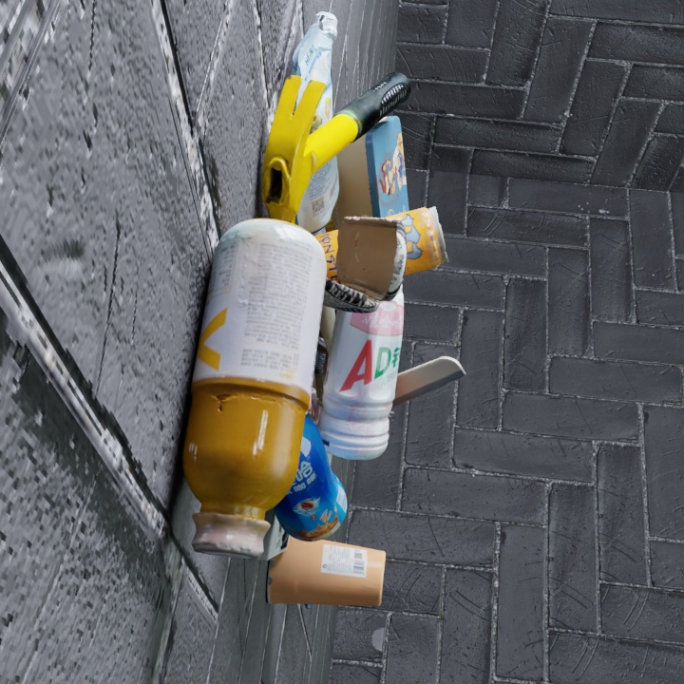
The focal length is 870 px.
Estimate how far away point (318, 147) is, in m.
0.74
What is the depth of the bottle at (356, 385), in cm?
78.8
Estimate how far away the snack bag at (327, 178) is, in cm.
78.3
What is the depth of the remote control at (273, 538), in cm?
85.6
